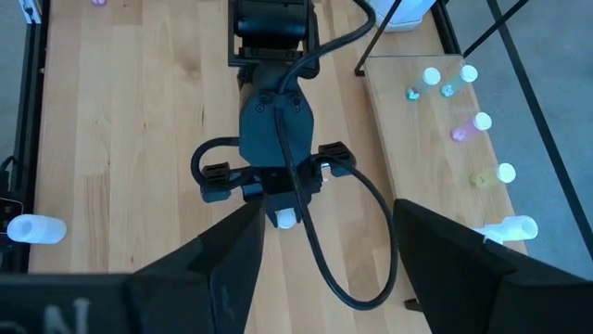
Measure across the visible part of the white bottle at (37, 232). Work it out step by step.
Actual size ≈ 3.4 cm
Edge pixels: (37, 215), (37, 243)
Size in the image = 243 - 215 = 28 px
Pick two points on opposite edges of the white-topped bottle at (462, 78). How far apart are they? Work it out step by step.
Actual size ≈ 6.3 cm
Edge pixels: (445, 96), (474, 68)
Size in the image = √((474 - 445)² + (96 - 68)²) = 40 px
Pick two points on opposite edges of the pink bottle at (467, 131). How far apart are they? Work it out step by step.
Actual size ≈ 6.2 cm
Edge pixels: (454, 140), (489, 117)
Size in the image = √((489 - 454)² + (140 - 117)²) = 42 px
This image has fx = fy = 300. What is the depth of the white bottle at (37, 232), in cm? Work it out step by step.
Distance from the camera = focal length · actual size / size in the image = 300 · 3.4 / 28 = 36.4 cm
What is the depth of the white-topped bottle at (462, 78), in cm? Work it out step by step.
Distance from the camera = focal length · actual size / size in the image = 300 · 6.3 / 40 = 47.2 cm
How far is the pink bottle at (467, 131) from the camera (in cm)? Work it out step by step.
Distance from the camera = focal length · actual size / size in the image = 300 · 6.2 / 42 = 44.3 cm
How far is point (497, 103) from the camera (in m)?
1.681
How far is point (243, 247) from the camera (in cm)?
8.3
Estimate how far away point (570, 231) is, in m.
1.520
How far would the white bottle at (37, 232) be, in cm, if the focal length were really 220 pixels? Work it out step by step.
Distance from the camera = focal length · actual size / size in the image = 220 · 3.4 / 28 = 26.7 cm
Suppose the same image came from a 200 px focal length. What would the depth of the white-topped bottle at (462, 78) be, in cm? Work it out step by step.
Distance from the camera = focal length · actual size / size in the image = 200 · 6.3 / 40 = 31.5 cm
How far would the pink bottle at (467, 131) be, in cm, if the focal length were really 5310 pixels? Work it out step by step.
Distance from the camera = focal length · actual size / size in the image = 5310 · 6.2 / 42 = 783.9 cm
